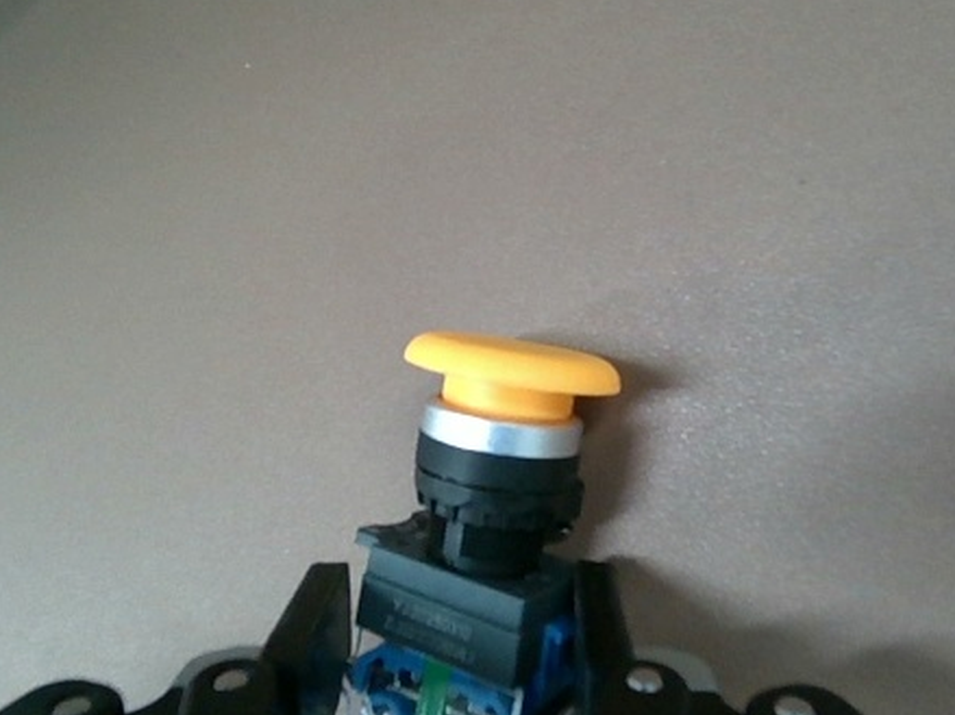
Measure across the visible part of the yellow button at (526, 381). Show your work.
Actual span ≈ 3.4 cm
Opposite edges: (423, 368), (615, 394)
Apparent span = √((615 − 423)² + (394 − 368)²) = 194 px
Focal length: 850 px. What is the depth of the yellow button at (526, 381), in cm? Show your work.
Depth = focal length × actual span / apparent span = 850 × 3.4 / 194 = 14.9 cm
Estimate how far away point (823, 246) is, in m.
0.15
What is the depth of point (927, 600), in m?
0.14
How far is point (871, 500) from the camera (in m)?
0.14
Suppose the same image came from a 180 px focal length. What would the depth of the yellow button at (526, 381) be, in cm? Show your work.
Depth = focal length × actual span / apparent span = 180 × 3.4 / 194 = 3.2 cm
